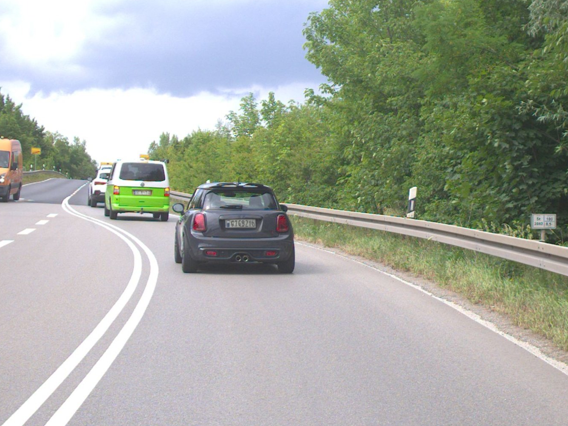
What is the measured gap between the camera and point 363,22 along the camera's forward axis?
4115 centimetres

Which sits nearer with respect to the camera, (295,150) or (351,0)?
(351,0)

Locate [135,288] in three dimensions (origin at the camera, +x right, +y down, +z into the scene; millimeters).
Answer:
(-1925, 970, 18985)

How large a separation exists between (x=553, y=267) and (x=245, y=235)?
6.33 meters

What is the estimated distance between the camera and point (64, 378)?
35.4ft

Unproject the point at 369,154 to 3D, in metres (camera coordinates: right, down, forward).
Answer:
(2.47, -1.68, 42.09)

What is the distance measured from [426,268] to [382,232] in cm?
918

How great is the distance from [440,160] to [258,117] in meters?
30.6

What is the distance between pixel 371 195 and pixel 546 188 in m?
10.2

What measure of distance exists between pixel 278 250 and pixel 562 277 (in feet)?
18.9

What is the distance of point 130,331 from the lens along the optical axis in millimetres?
13768

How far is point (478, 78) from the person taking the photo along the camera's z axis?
27.6 m

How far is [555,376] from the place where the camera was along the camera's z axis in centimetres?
1084

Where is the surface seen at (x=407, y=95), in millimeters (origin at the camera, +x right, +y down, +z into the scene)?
(3154, -2971, 37046)

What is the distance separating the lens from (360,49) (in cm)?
3790

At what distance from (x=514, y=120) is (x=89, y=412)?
59.9 feet

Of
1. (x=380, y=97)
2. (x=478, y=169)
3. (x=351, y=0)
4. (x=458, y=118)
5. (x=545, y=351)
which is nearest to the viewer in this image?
(x=545, y=351)

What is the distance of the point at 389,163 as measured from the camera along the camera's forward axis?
4066cm

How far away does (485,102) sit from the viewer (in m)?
27.0

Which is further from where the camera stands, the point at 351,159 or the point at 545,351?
the point at 351,159

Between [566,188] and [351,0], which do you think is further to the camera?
[351,0]

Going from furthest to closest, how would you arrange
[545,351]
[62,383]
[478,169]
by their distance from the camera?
[478,169], [545,351], [62,383]

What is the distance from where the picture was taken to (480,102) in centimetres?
2706
